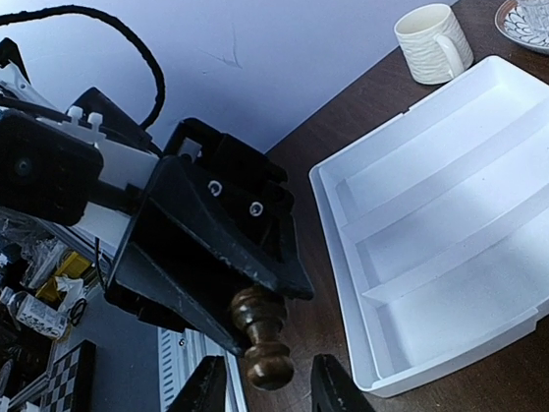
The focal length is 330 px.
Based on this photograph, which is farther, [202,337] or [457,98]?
[202,337]

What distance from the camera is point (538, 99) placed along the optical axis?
10.38 inches

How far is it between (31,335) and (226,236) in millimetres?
3775

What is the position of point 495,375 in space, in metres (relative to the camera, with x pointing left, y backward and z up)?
(-0.158, -0.181, -0.121)

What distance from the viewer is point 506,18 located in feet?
1.159

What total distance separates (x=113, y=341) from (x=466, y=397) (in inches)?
21.04

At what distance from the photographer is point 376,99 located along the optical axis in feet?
1.593

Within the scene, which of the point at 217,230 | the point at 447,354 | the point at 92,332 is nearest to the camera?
the point at 217,230

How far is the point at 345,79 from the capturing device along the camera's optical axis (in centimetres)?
61.7

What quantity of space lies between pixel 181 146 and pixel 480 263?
9.66 inches

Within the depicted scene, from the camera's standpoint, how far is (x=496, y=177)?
10.73 inches

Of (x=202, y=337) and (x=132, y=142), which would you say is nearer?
(x=132, y=142)

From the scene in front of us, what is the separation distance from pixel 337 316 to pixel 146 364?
29.1 centimetres

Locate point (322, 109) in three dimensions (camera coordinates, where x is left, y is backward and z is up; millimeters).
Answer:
(-86, -568, 169)

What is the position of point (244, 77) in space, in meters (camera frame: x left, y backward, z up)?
(0.054, -0.570, 0.232)

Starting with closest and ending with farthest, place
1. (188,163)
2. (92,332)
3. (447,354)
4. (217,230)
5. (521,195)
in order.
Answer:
(217,230) < (188,163) < (447,354) < (521,195) < (92,332)

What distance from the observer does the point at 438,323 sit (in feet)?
0.767

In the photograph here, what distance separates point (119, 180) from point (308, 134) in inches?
17.14

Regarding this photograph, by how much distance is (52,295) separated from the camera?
2.517 feet

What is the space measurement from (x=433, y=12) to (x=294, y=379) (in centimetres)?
49.5

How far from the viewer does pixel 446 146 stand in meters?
0.339

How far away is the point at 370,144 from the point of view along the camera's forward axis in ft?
1.250
